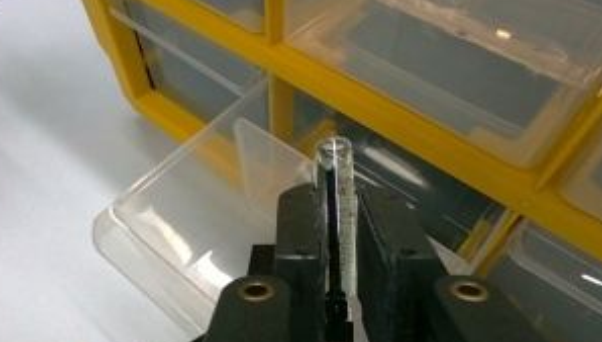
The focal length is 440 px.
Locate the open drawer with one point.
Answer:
(176, 215)

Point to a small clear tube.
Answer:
(336,158)

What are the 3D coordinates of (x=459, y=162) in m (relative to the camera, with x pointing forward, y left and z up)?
(0.162, -0.058, 0.003)

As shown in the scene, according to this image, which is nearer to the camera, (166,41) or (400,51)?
(400,51)

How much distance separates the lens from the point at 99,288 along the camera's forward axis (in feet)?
0.815

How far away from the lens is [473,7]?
0.436 ft

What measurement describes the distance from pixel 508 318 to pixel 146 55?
0.277 m

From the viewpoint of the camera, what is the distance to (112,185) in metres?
0.294

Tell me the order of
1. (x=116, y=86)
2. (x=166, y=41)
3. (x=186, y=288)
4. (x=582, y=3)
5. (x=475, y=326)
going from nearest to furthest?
(x=475, y=326), (x=582, y=3), (x=186, y=288), (x=166, y=41), (x=116, y=86)

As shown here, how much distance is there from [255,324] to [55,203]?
26.9cm

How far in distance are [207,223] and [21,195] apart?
0.417ft

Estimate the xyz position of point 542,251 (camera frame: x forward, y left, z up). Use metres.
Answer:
(0.156, -0.087, -0.029)

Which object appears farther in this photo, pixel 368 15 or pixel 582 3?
pixel 368 15

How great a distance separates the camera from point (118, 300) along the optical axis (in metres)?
0.244

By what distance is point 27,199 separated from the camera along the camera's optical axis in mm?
285

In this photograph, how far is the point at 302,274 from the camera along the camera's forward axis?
77mm

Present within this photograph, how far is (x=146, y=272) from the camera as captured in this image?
14.9 cm

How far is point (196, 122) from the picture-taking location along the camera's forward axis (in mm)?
296

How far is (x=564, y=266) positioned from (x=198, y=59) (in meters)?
0.184
